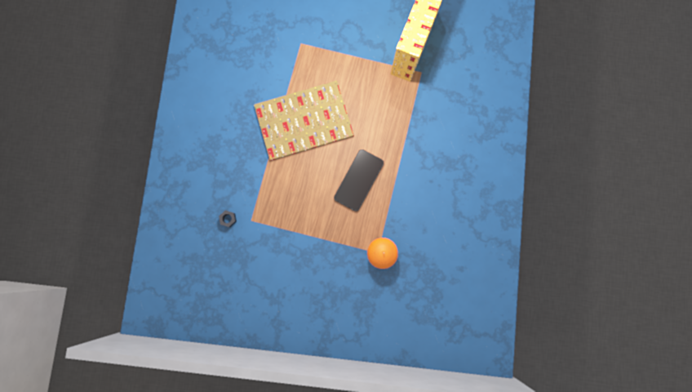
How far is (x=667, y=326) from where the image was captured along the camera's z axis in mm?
1816

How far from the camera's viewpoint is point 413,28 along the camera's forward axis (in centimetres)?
116.6

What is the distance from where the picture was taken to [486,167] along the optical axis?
1285 mm

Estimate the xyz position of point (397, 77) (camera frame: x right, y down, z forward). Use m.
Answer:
(0.141, -0.324, 1.319)

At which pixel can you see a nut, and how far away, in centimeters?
(224,215), 125.4 centimeters

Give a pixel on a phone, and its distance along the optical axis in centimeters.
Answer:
(358, 180), 127.1 centimeters

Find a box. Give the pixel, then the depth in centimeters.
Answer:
(414, 37), 116.3 centimeters

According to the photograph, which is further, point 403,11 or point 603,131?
point 603,131

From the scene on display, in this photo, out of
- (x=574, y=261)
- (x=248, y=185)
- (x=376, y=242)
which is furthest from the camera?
(x=574, y=261)

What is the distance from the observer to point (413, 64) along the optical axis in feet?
3.97

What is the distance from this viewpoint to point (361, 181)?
4.168ft

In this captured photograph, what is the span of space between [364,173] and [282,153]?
0.22 meters

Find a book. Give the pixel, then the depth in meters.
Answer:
(303,120), 1.291 meters

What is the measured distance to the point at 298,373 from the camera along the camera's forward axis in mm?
1013

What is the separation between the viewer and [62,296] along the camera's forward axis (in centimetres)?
180.9

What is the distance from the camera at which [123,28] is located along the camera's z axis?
1982mm

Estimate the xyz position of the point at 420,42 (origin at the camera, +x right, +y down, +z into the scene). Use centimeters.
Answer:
(17.9, -36.7, 116.1)

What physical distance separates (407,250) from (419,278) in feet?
0.25

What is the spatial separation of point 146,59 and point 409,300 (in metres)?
1.47

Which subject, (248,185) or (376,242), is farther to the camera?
(248,185)

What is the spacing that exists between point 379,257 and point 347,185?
0.696ft
